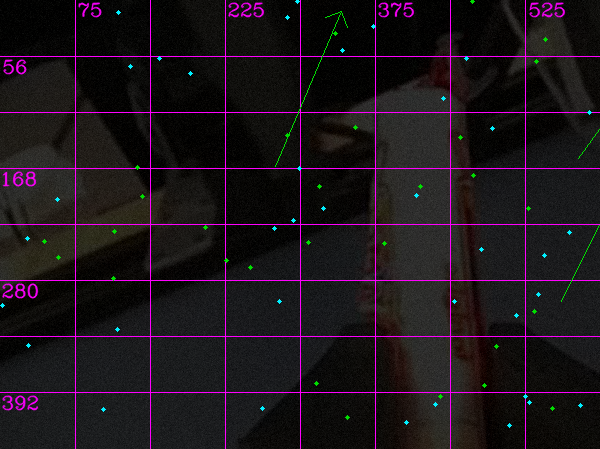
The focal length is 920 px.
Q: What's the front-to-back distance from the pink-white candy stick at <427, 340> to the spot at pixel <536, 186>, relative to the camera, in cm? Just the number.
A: 42.9
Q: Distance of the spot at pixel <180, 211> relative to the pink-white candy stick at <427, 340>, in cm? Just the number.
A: 57.6
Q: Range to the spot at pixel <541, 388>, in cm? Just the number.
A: 8.5
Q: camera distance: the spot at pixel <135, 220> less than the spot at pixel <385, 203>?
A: nope
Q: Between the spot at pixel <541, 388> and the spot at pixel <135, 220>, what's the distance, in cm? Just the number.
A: 66.6
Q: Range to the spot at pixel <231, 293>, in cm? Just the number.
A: 58.5
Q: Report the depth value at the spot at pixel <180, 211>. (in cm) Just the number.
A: 66.8
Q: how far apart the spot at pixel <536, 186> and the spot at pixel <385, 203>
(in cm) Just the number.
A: 43.4
